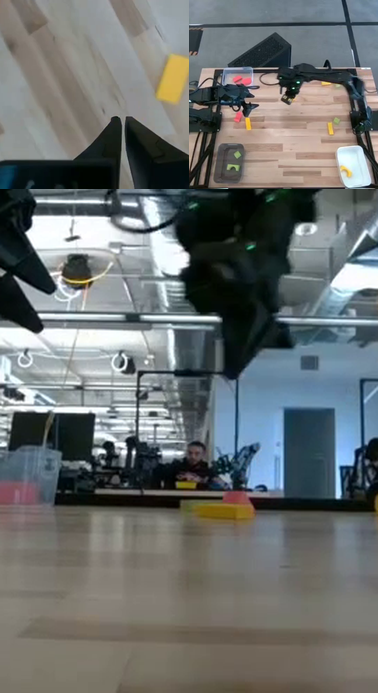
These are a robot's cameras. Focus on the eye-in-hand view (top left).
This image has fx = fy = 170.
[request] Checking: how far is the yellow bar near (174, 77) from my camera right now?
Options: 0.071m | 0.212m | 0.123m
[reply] 0.212m
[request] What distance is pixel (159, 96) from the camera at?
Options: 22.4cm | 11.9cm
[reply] 22.4cm
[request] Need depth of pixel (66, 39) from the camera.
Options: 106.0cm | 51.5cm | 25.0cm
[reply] 25.0cm
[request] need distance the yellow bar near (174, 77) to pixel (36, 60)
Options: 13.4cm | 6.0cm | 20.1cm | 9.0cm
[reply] 20.1cm
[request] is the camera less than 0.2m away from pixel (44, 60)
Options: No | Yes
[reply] No
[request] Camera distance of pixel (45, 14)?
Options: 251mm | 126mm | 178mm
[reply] 251mm
